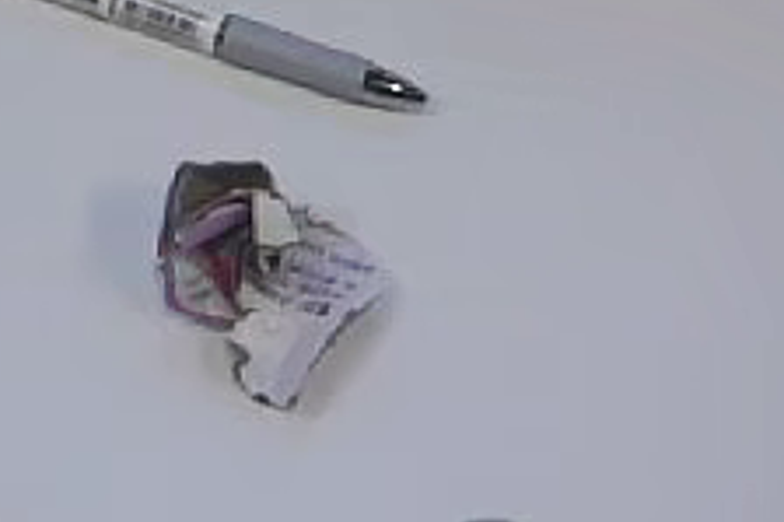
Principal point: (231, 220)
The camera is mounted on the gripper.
[request] In inches, what is the displacement from the camera's optical center to the small paper wad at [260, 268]? Use the axes x right, y down, z forward.
[reply] (0.3, 0.5, 15.3)
